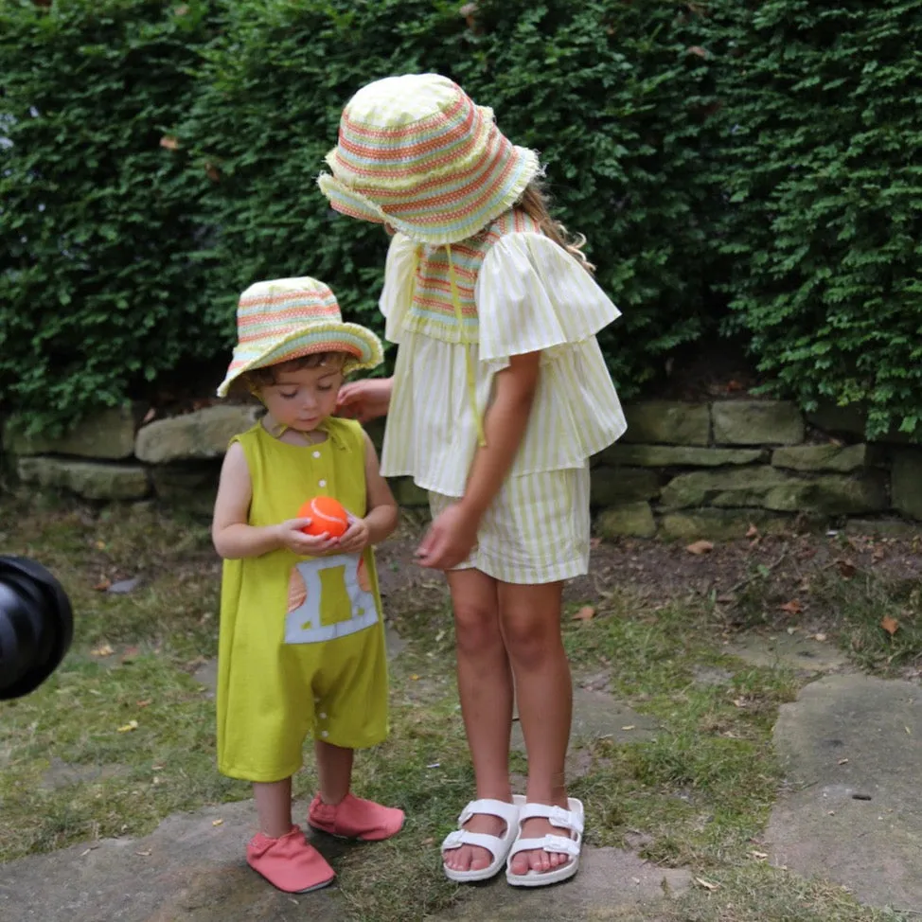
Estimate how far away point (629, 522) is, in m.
4.730
